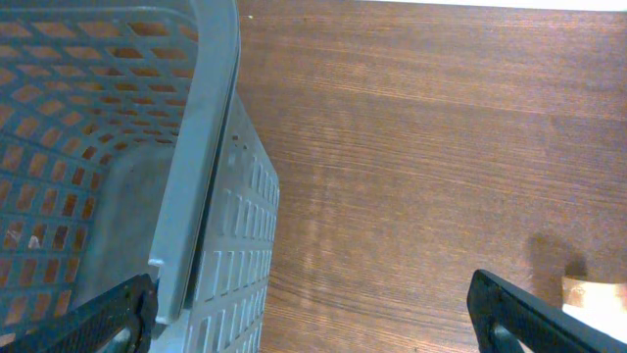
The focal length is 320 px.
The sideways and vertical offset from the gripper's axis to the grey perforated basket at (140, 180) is 0.219 m left and 0.107 m down.
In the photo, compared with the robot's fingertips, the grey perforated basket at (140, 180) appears higher.
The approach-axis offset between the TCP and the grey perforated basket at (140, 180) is 0.283 m.
